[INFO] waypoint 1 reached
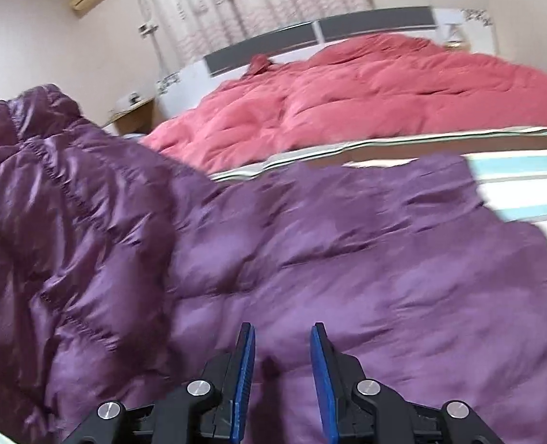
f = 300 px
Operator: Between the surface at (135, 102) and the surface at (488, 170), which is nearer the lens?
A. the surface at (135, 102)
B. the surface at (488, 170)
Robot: B
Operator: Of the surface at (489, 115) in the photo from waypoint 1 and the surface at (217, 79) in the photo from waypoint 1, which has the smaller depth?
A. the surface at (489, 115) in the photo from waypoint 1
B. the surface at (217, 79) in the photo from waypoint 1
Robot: A
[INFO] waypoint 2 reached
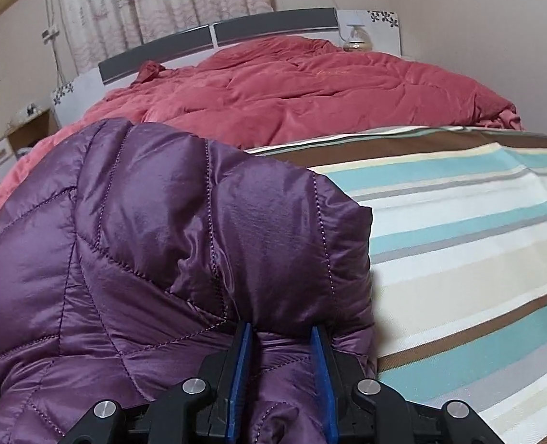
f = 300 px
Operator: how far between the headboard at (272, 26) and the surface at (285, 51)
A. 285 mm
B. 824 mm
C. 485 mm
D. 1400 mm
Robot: C
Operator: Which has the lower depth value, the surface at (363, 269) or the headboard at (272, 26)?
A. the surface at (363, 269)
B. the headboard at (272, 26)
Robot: A
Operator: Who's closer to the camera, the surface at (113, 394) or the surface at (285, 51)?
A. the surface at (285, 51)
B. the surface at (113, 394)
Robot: B
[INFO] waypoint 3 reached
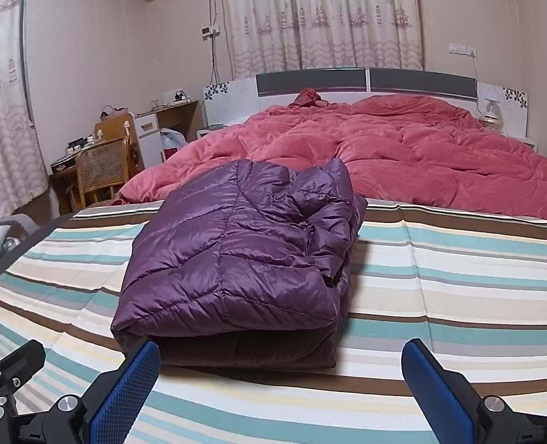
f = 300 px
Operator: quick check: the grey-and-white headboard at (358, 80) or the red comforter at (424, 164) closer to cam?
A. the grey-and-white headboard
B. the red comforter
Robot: B
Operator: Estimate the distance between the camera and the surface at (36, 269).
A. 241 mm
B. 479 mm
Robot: B
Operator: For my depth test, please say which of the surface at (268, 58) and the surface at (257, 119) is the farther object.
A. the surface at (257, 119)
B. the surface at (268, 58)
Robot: B
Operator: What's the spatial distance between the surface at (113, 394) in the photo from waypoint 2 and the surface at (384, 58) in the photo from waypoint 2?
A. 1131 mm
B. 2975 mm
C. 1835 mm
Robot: A
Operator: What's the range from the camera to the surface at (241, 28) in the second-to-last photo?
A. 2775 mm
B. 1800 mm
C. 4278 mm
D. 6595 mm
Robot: B
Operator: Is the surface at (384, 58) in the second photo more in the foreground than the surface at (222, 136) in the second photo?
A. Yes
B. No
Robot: B
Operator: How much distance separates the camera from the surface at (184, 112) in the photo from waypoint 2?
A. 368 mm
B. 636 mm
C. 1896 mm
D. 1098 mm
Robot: B
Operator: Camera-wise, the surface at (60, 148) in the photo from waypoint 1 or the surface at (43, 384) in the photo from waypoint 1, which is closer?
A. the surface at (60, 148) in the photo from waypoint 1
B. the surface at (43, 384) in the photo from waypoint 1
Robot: B
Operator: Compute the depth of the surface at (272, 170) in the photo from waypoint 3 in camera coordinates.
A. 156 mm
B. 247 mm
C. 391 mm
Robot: C
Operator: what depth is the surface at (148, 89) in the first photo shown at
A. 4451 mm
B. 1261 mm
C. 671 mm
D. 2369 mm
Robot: D
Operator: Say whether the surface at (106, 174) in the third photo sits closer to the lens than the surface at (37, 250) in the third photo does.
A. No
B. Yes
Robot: A
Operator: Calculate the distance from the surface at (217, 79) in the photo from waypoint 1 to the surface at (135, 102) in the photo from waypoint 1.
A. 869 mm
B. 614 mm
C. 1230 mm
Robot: A
